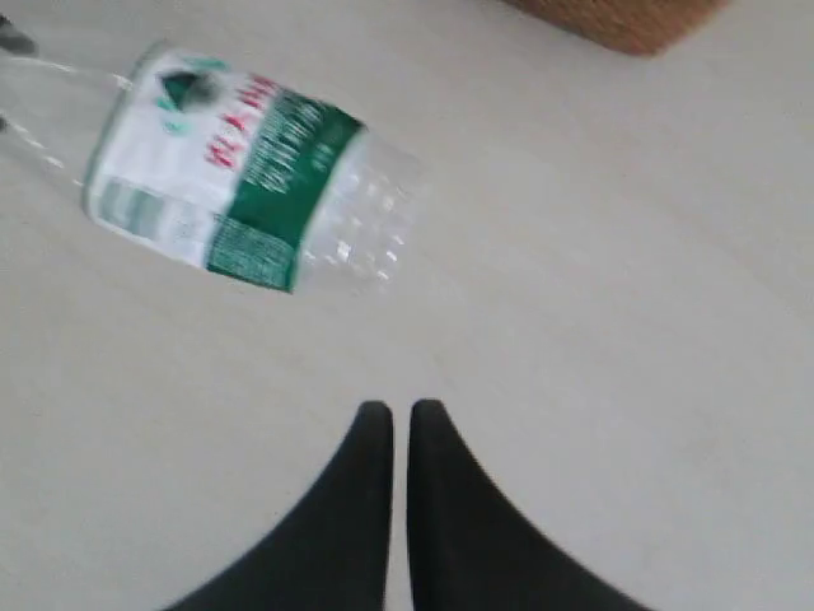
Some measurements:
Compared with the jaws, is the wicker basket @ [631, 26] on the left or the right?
right
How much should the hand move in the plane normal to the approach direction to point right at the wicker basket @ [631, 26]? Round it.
right: 4 inches, then up: 3 inches
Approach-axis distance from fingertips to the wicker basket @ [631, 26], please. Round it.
9 inches
